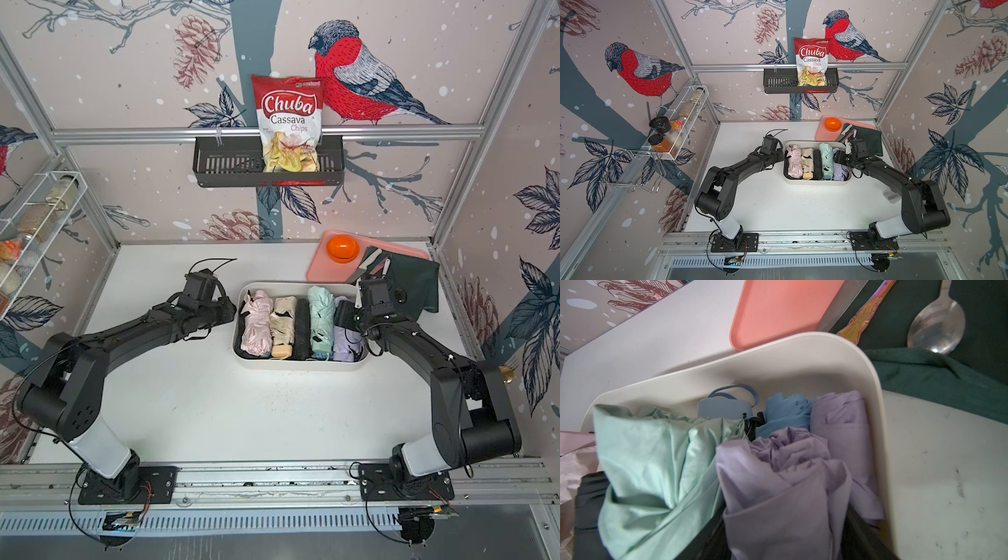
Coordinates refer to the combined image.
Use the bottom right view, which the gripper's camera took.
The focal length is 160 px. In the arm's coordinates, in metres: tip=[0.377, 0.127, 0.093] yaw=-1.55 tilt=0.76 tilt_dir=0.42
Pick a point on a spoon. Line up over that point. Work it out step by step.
Spoon: at (938, 321)
Spot straight below the gripper: (812, 485)
Offset right in the image ≈ 0.123 m
Offset up in the image ≈ 0.139 m
Image right, in the arm's axes = (cos(yaw), sin(yaw)) = (cos(-1.55), sin(-1.55)) = (0.021, -1.000)
Image up, in the arm's axes = (-sin(yaw), cos(yaw)) = (1.000, 0.021)
Move = offset right · image right + offset up · image up = 0.123 · (0.021, -1.000) + 0.139 · (1.000, 0.021) = (0.142, -0.120) m
New position = tip + move = (0.377, 0.127) + (0.142, -0.120) = (0.519, 0.007) m
Distance to move = √(0.142² + (-0.120)²) = 0.186 m
Lined up already (within 0.02 m)? 0.186 ≥ 0.02, so no
